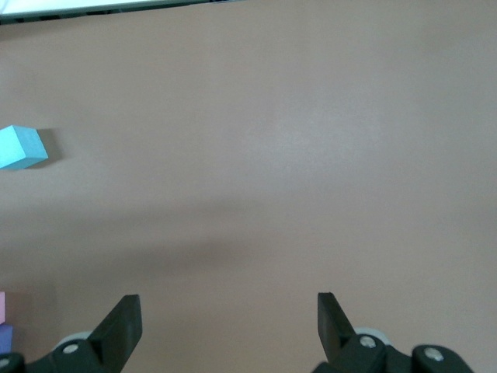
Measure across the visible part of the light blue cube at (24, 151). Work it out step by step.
True size ~ 7.6 cm
Edges: (24, 127), (24, 168)
Size in pixels = 168 - 127 = 41 px
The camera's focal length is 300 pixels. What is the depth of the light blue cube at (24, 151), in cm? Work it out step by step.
Distance from the camera = focal length * true size / size in pixels = 300 * 7.6 / 41 = 55.6 cm
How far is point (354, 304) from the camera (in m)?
0.59
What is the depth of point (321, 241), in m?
0.58
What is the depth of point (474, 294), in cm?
58.3
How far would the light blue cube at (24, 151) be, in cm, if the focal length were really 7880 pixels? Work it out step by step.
Distance from the camera = focal length * true size / size in pixels = 7880 * 7.6 / 41 = 1460.7 cm
